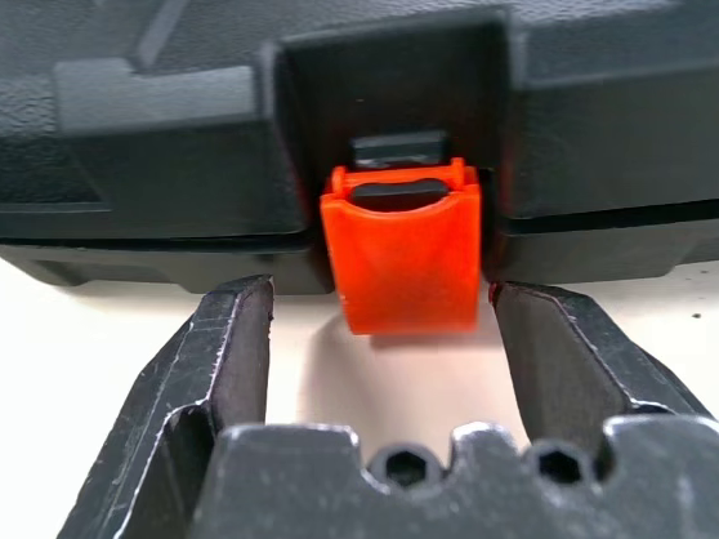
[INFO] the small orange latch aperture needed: 0.026m.
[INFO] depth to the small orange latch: 0.089m.
